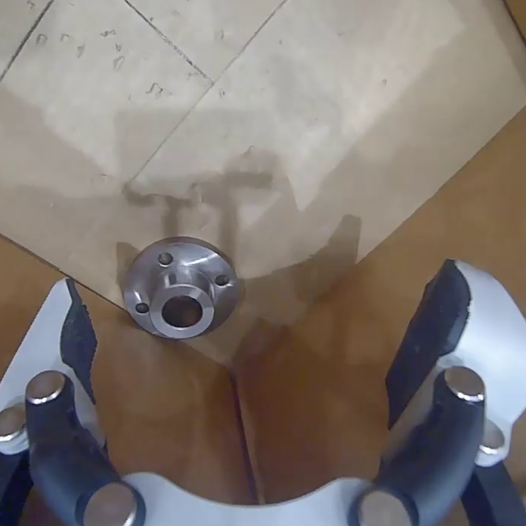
[request] Suppose the round steel flange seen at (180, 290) gets flicked horizontally so it leaves the picture as soon as possible. Does it go right or left?
[reply] left
[request] If the wrist turned the camera away from the round steel flange, would it be turning left or right?
[reply] right
